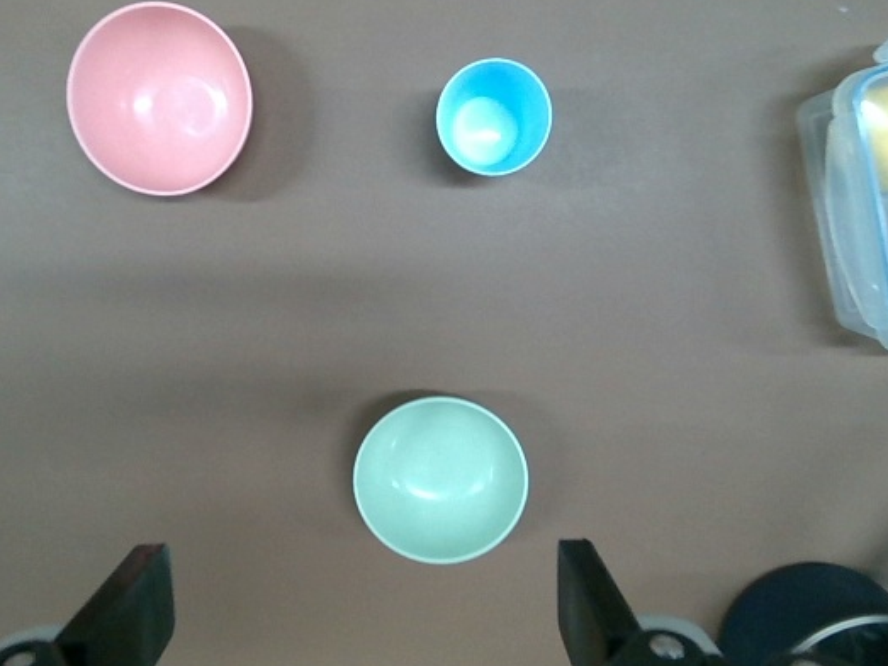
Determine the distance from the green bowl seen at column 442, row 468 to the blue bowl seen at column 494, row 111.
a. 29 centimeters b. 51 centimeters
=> a
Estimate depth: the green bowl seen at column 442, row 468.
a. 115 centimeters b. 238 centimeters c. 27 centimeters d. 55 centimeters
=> d
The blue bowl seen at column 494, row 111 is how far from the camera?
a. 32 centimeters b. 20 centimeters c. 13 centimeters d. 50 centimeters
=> d
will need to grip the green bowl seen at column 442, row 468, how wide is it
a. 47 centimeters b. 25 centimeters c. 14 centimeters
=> c
